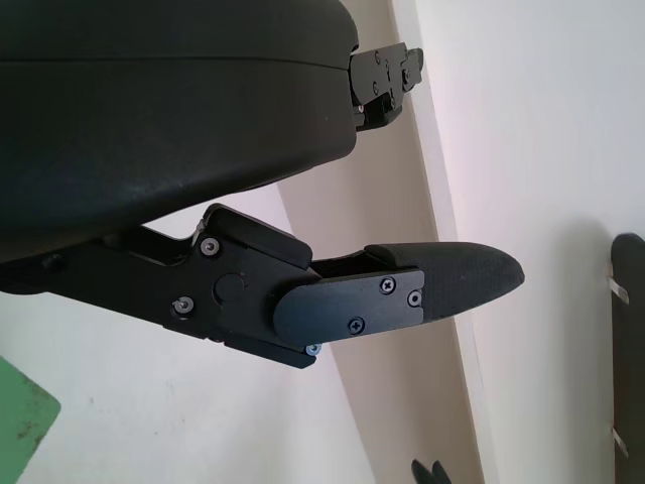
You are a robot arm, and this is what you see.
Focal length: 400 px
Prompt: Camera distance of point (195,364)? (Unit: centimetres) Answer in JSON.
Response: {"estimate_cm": 31.7}

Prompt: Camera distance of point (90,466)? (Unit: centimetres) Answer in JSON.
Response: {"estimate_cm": 22.2}

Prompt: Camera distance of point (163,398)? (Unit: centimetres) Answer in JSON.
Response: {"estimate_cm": 28.2}

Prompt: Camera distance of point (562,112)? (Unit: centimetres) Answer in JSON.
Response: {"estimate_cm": 40.2}

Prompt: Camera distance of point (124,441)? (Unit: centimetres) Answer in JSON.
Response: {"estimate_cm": 24.7}

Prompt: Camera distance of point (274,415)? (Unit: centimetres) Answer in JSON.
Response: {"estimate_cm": 41.1}

